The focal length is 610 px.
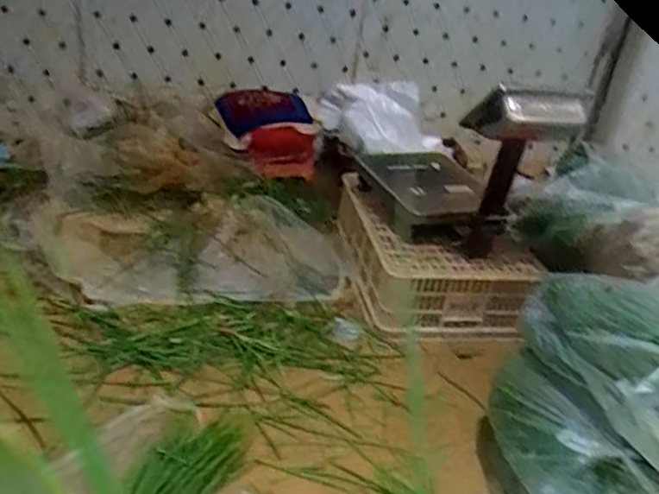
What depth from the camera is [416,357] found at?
1312mm

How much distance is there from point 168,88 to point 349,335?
118.9 centimetres

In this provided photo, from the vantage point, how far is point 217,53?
2014 millimetres

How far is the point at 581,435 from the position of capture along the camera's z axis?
0.876 meters

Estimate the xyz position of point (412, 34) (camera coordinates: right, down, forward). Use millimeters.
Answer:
(285, -726, 2100)

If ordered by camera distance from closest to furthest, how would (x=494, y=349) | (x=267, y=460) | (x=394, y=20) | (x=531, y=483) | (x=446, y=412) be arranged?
(x=531, y=483) → (x=267, y=460) → (x=446, y=412) → (x=494, y=349) → (x=394, y=20)

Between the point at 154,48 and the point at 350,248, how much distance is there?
0.925 meters

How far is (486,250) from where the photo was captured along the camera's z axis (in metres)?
1.379

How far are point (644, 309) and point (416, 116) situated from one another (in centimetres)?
144.3

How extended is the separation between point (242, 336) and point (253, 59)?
109.9cm

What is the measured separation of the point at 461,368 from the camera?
132.0 cm

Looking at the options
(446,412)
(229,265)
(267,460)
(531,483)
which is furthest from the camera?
(229,265)

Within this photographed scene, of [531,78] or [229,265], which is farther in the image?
[531,78]

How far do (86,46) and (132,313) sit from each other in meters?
1.091

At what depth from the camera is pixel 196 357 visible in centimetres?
122.5

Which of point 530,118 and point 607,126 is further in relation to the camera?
point 607,126

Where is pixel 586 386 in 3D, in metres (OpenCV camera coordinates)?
(0.383, 0.208, 0.915)

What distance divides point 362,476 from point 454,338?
460 millimetres

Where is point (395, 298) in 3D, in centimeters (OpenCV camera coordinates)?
(14.2, 11.1, 132.2)

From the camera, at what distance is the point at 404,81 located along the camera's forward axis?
2.170m

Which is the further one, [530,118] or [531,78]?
[531,78]

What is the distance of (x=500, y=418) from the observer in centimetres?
102.1

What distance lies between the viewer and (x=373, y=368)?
1264 mm
